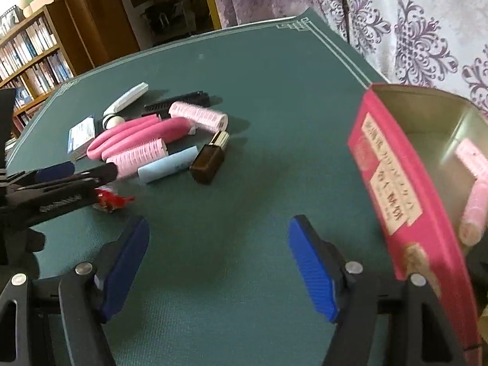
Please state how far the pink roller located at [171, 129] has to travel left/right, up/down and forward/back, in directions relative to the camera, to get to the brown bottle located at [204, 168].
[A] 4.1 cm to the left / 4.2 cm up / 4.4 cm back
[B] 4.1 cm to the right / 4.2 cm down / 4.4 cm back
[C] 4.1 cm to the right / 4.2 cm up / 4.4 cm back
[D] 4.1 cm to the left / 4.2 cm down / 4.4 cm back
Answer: B
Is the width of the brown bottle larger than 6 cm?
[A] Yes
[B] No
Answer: B
